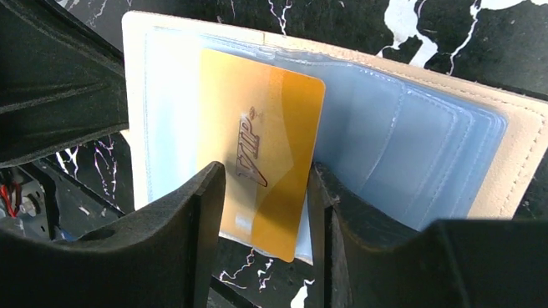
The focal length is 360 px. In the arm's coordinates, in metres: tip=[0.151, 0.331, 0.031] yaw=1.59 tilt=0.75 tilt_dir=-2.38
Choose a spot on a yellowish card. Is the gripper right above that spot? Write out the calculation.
Yellowish card: at (262, 132)
Spot straight below the gripper: (263, 169)
Gap right in the image ≈ 0.001 m
Gap up in the image ≈ 0.017 m
Image right, in the arm's axes = (cos(yaw), sin(yaw)) = (cos(1.59), sin(1.59)) = (-0.019, 1.000)
Image up, in the arm's axes = (-sin(yaw), cos(yaw)) = (-1.000, -0.019)
Move = gap right × image right + gap up × image up = 0.001 × (-0.019, 1.000) + 0.017 × (-1.000, -0.019) = (-0.017, 0.001) m
Goal = tip + move = (0.151, 0.331) + (-0.017, 0.001) = (0.134, 0.332) m
Length of the move = √((-0.017)² + 0.001²) = 0.017 m
Lined up (within 0.02 m)? 0.017 < 0.02, so yes
